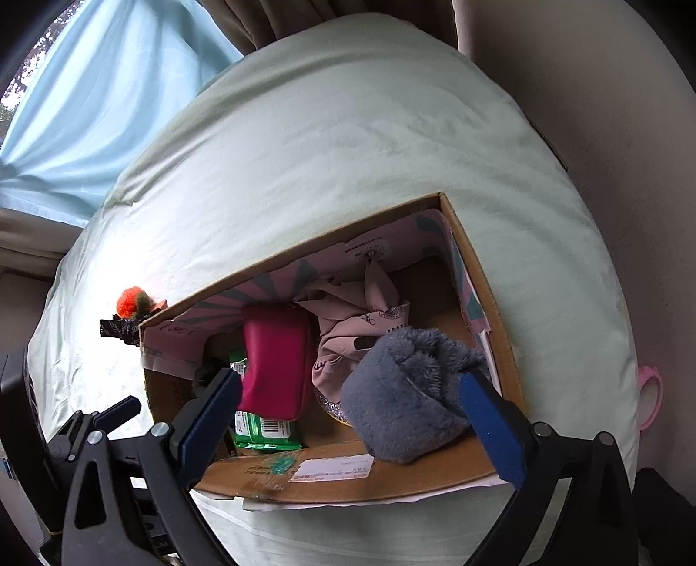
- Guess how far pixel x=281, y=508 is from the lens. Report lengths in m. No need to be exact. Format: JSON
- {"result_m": 0.15}
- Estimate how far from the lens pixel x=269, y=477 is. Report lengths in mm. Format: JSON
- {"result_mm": 179}
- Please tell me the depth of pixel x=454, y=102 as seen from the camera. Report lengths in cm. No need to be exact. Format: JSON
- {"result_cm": 25}
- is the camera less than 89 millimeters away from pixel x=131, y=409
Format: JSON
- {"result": false}
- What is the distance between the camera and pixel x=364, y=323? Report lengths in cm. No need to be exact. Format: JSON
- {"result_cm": 19}
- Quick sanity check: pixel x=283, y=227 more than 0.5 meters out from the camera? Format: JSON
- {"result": false}
